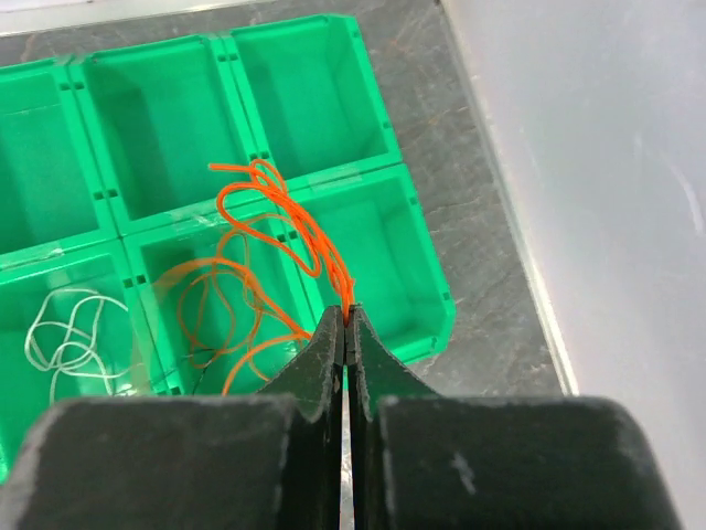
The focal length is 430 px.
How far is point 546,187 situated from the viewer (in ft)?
1.593

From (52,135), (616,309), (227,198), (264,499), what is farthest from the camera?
(616,309)

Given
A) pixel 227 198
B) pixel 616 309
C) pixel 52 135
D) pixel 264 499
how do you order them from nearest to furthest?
pixel 264 499 → pixel 227 198 → pixel 52 135 → pixel 616 309

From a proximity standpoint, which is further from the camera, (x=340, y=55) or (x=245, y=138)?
(x=340, y=55)

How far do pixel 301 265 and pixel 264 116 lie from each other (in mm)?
186

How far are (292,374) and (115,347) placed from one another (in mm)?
355

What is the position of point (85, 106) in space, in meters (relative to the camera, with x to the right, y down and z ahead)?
(-0.205, -0.123, 0.329)

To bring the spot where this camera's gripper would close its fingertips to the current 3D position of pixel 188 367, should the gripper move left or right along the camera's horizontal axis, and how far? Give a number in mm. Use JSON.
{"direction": "left", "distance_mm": 139}

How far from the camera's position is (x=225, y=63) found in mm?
362

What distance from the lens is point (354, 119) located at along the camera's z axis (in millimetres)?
437

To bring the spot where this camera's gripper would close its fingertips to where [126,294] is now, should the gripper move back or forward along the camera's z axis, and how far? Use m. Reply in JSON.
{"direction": "forward", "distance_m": 0.171}

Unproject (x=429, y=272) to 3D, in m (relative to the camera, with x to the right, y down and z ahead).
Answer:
(0.070, 0.006, 0.388)

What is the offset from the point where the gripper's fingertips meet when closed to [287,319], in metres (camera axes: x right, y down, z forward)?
(-0.059, 0.034, 0.269)

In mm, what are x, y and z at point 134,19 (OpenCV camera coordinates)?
(-220, -249, 432)

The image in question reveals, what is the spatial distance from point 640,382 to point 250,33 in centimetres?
51.8

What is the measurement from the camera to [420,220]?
1.264ft

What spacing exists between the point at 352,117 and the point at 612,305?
33.0 cm

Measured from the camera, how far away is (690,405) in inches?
15.45

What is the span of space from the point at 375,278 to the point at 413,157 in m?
0.143

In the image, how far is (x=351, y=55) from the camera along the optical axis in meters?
0.400

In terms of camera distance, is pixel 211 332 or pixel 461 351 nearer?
pixel 211 332

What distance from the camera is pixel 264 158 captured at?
356mm

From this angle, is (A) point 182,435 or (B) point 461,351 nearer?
(A) point 182,435

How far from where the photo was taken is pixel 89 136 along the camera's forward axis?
328mm

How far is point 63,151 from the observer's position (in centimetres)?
39.4

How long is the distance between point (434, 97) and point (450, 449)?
1.682 ft

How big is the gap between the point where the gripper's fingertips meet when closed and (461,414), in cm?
11.7
